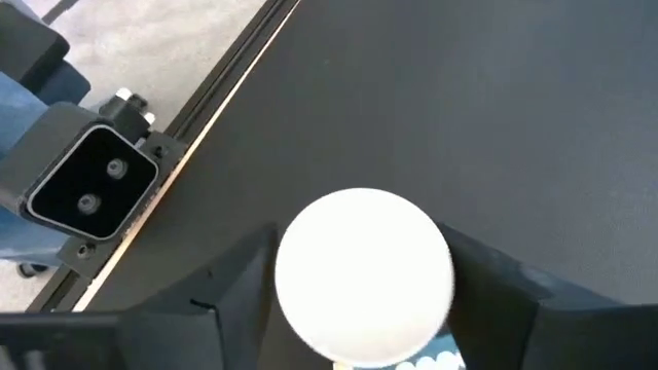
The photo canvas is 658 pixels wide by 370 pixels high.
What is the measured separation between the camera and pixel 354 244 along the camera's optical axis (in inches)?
3.32

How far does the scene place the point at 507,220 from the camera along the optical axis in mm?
152

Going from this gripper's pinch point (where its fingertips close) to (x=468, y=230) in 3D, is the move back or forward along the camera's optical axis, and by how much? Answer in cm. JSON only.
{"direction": "forward", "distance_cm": 4.2}

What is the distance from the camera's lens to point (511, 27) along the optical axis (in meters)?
0.199

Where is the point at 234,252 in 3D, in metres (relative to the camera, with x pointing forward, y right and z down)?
(0.083, -0.023, 0.017)

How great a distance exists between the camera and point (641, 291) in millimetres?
135

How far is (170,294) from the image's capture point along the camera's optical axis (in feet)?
0.207

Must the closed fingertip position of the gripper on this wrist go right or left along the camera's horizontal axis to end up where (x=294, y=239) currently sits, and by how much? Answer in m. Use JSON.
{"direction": "left", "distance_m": 0.019}

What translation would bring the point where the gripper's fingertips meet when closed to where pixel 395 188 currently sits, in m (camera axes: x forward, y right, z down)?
(0.053, 0.022, -0.017)

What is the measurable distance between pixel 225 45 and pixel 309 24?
1180 millimetres

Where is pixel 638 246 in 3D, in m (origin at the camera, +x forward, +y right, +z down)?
(0.143, 0.134, 0.027)

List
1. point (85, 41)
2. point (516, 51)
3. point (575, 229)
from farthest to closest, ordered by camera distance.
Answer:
point (85, 41) > point (516, 51) > point (575, 229)

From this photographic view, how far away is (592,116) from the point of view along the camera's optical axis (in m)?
0.170

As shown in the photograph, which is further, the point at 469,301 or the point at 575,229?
the point at 575,229

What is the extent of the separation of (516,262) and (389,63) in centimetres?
14.9

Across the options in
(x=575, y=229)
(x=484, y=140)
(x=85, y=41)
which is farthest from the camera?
(x=85, y=41)

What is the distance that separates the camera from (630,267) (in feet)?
0.457

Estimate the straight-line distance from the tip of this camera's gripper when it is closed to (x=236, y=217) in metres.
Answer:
0.077

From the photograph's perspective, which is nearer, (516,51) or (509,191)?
(509,191)

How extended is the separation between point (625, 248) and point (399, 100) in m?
0.123

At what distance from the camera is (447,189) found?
0.525 feet

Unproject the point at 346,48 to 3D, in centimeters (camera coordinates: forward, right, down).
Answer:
(20.2, 1.1, -8.2)

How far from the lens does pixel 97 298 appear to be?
0.152 m

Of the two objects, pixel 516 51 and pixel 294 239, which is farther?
pixel 516 51

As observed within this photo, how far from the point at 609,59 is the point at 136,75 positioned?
1400mm

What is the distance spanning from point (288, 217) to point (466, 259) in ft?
0.315
